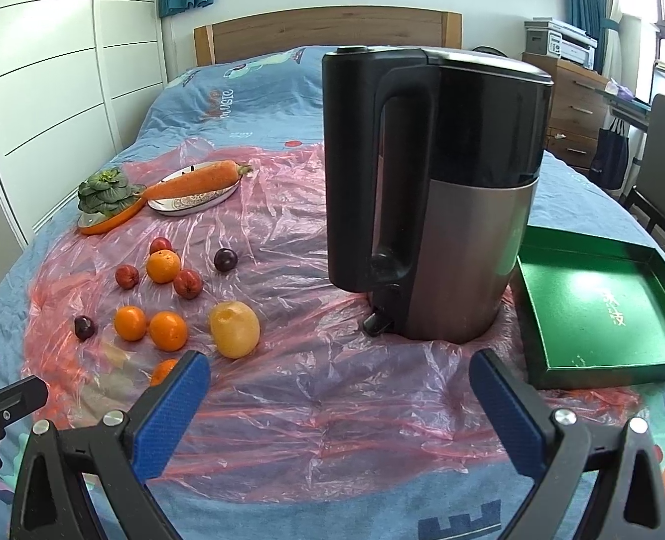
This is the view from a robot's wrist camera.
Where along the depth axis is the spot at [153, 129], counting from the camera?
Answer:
It's about 1002 millimetres away.
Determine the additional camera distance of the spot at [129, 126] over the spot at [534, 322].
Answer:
Roughly 994 millimetres farther from the camera.
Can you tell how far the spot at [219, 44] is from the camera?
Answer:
Roughly 1355 millimetres.
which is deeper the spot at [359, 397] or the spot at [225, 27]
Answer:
The spot at [225, 27] is further.
